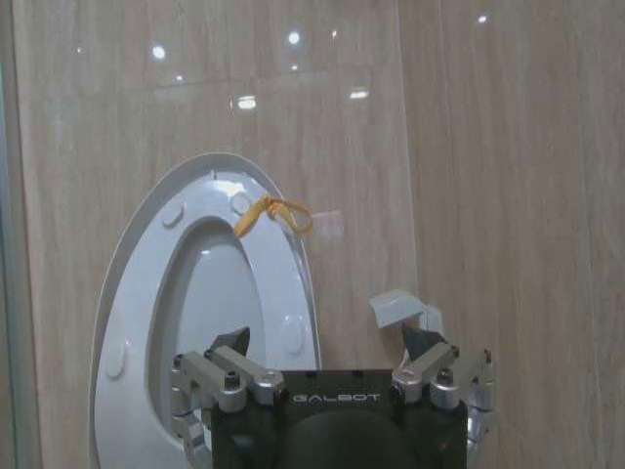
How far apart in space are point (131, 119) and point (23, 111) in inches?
11.34

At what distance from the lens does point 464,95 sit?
1.872 feet

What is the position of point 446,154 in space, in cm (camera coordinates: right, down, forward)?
(27.6, -13.0, 65.5)

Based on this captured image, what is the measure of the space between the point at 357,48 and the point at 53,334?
1.025 m

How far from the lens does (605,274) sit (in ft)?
1.036

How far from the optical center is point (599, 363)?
32.9 cm

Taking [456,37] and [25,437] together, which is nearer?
[456,37]

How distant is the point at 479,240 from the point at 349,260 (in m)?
0.382

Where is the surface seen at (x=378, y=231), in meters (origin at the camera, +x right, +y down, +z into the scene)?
(0.178, -0.016, 0.877)

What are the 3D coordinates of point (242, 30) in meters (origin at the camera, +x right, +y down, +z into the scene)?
(-0.201, -0.439, 0.888)

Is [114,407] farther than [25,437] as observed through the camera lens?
No

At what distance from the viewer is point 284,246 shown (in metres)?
0.553

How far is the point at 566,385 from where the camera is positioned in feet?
1.221

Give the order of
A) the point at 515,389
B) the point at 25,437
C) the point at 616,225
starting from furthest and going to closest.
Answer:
the point at 25,437
the point at 515,389
the point at 616,225

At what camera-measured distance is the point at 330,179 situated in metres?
0.883

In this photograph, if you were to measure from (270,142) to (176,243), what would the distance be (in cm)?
40.3

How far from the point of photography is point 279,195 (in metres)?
0.578

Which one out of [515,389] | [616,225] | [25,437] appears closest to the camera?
[616,225]

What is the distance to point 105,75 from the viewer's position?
0.878 meters

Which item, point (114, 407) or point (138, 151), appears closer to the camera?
point (114, 407)

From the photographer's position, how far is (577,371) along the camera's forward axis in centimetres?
35.5

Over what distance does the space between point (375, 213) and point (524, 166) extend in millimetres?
470

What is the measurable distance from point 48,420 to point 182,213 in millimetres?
654
